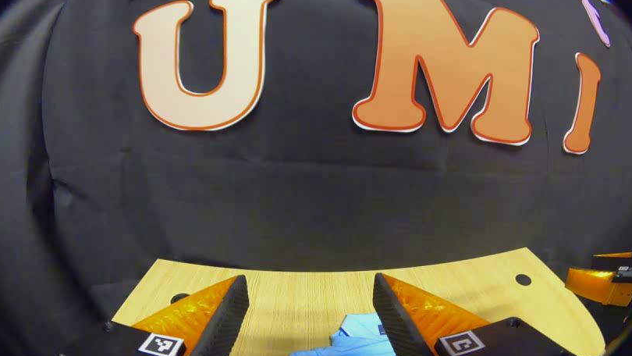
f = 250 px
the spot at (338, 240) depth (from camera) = 517 mm
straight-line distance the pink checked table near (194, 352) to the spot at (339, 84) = Not found
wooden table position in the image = (294, 303)
